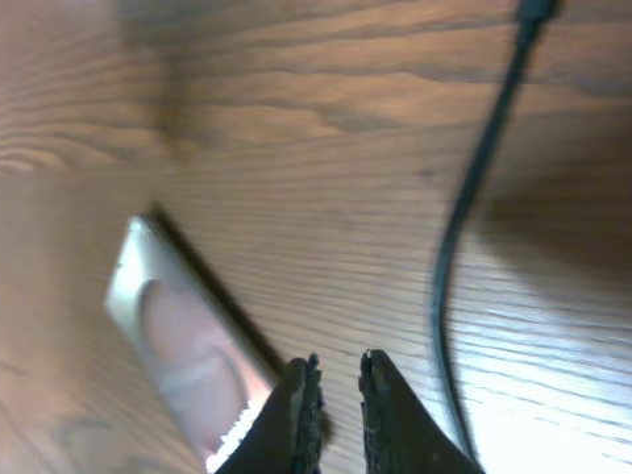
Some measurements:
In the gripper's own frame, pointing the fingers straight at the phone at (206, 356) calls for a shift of 6.1 cm to the left and 7.6 cm down.
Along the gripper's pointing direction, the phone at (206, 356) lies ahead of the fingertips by 10.1 cm.
